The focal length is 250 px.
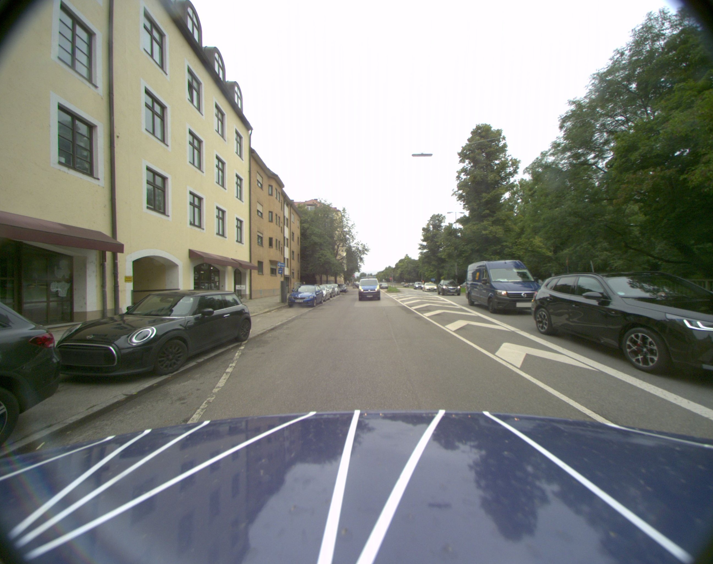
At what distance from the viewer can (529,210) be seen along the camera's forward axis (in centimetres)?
1758

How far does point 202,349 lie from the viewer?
5249mm

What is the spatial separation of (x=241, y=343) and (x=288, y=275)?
94.6ft

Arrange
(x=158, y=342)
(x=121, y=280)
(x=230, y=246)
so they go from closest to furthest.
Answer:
(x=158, y=342) < (x=121, y=280) < (x=230, y=246)

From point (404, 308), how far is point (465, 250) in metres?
19.3

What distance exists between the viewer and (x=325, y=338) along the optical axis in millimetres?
7618

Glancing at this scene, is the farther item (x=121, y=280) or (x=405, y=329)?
(x=121, y=280)

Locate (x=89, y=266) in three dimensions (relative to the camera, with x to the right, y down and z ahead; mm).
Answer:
(-8935, -522, 8480)

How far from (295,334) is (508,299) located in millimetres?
8823

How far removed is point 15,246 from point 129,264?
3.09m

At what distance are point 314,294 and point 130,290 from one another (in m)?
9.22

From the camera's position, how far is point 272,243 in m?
30.7

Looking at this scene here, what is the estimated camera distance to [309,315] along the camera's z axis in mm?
13437

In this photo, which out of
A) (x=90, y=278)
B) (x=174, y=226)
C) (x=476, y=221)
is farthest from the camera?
(x=476, y=221)

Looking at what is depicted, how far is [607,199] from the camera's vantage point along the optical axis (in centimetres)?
1571

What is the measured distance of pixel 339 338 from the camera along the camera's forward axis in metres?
7.62

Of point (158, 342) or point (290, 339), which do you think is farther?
point (290, 339)

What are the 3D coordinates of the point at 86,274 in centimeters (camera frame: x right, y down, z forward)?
(-895, -25, 838)

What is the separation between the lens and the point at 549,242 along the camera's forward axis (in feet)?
49.2

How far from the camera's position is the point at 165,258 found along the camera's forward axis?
38.9 ft

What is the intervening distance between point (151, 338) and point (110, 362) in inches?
23.1

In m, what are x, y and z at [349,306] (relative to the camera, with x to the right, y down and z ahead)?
(-0.48, 1.72, 17.20)

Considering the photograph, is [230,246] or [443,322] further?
[230,246]
